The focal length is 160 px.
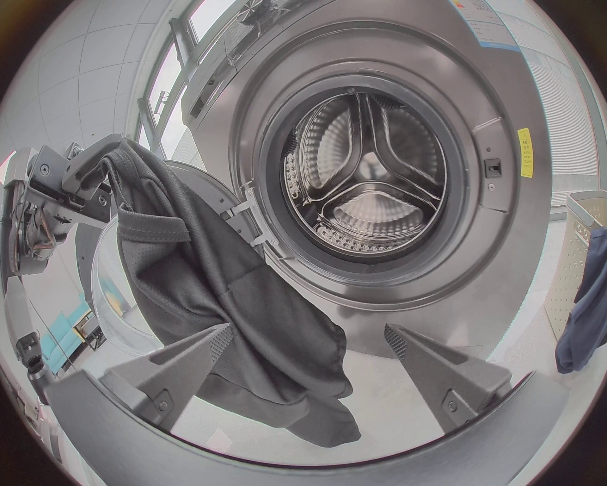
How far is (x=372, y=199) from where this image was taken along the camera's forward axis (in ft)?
1.588

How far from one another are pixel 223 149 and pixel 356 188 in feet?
1.242

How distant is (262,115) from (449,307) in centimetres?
43.9

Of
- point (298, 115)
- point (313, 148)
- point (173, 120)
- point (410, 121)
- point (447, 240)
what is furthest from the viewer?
point (173, 120)

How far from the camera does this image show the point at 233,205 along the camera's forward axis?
29.5 cm

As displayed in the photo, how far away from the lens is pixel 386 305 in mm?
286

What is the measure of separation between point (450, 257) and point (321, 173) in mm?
452

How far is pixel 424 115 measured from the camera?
0.120m

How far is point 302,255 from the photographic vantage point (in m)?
0.326

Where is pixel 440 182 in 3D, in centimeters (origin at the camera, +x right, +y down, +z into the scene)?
(37.8, -16.7, 35.6)

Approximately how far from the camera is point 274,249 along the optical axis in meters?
0.378

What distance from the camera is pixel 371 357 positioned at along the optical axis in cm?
39.2

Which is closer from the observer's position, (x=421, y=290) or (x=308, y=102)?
(x=308, y=102)

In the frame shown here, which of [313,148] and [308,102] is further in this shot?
[313,148]

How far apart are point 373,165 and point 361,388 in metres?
0.614

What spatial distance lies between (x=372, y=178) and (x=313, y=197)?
22.0 centimetres

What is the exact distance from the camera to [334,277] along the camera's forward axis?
31.3cm

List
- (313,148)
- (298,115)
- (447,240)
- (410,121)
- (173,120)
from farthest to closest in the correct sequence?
(173,120) → (313,148) → (410,121) → (298,115) → (447,240)

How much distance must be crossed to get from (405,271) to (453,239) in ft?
0.280

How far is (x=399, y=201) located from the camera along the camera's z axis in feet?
1.451

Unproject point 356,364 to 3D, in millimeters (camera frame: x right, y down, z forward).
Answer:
(152, 352, 398)

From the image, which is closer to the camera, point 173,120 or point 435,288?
point 435,288

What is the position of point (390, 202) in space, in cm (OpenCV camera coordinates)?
(26.5, -12.3, 46.2)
